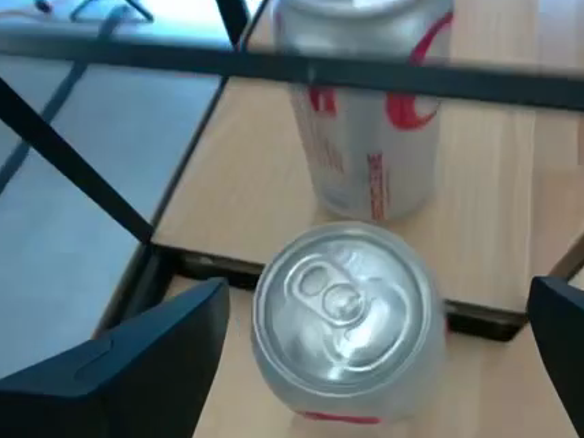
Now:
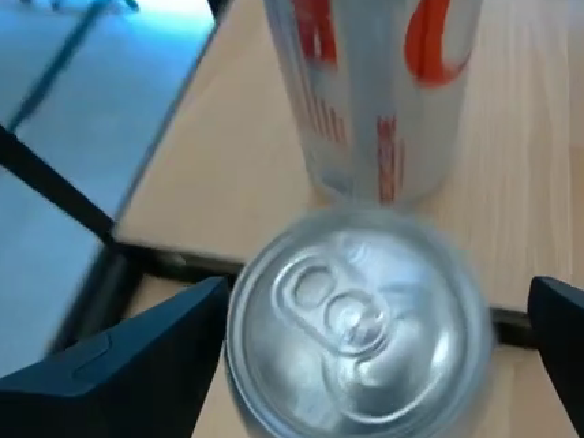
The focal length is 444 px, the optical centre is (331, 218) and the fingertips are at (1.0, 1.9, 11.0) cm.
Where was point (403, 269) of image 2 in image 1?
[378, 268]
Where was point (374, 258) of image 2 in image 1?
[357, 261]
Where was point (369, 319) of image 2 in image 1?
[352, 303]
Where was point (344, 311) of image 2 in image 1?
[335, 297]
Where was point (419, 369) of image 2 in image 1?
[387, 334]
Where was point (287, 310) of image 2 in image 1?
[295, 297]
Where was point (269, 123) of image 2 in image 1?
[282, 148]
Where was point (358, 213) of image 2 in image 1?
[347, 229]
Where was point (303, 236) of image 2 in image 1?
[306, 245]
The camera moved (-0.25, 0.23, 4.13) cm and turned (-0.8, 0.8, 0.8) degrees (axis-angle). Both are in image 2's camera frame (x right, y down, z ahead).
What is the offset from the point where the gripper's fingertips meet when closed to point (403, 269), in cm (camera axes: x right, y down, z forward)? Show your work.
Match in image 1: (378, 268)
Lens distortion: small
With the camera's turn undone = (378, 268) rotated by (0.8, -0.8, -0.8) degrees = (372, 261)
Disparity in x = 372 − 403 = -31 px
Pixels from centre = 372 − 331 = 41 px
Depth = (focal length × move right − pixels from centre × move ahead) / disparity = (444 × (-0.25) − 41 × 4.13) / (-31) = (-111 − 169.33) / (-31) = -280.33 / (-31) = 9.0 cm
Right of the camera = (x − centre x) × depth / focal length = (403 − 331) × 9.0 / 444 = 1.5 cm
Down from the camera = (y − centre y) × depth / focal length = (269 − 218) × 9.0 / 444 = 1.0 cm
From the fingertips = (right, down, depth) − fingertips = (1.5, 1.0, 9.0) − (1.0, 1.9, 11.0) = (0.5, -0.9, -2.0) cm
Between the fingers? maybe
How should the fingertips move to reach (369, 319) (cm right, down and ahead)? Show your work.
Match in image 1: (352, 303)
Lens distortion: small
With the camera's turn undone = (352, 303) rotated by (0.8, -0.8, -0.8) degrees = (347, 296)
Disparity in y = 296 − 319 = -23 px
Pixels from centre = 296 − 218 = 78 px
Depth = (focal length × move down − pixels from centre × move ahead) / disparity = (444 × 0.23 − 78 × 4.13) / (-23) = (102.12 − 322.14) / (-23) = -220.02 / (-23) = 9.6 cm
Right of the camera = (x − centre x) × depth / focal length = (369 − 331) × 9.6 / 444 = 0.8 cm
Down from the camera = (y − centre y) × depth / focal length = (319 − 218) × 9.6 / 444 = 2.2 cm
From the fingertips = (right, down, depth) − fingertips = (0.8, 2.2, 9.6) − (1.0, 1.9, 11.0) = (-0.2, 0.3, -1.4) cm
Between the fingers? yes
